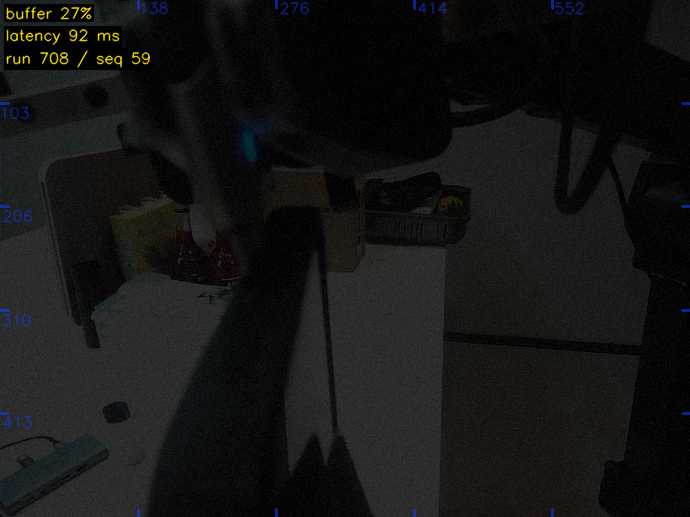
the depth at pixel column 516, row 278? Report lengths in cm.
233 cm or so.
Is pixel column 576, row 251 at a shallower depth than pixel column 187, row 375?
no
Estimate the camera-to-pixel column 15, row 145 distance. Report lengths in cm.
Roughly 231 cm.
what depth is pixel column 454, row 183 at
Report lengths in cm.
About 223 cm from the camera.
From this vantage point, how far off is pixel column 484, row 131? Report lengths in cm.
Depth: 213 cm.
